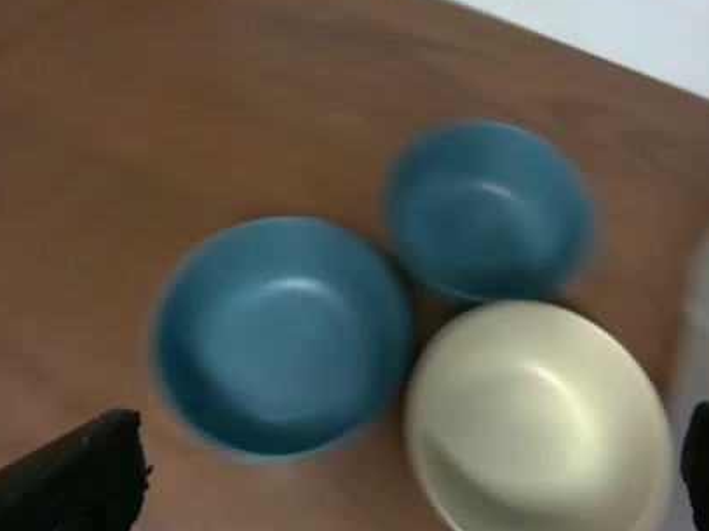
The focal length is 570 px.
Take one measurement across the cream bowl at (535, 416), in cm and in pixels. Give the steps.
True size ≈ 17.0 cm
Edge pixels: (406, 424), (666, 424)
Size in pixels = 666 - 406 = 260 px
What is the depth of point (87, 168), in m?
0.493
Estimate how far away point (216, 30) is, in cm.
59.4
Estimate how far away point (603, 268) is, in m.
0.498
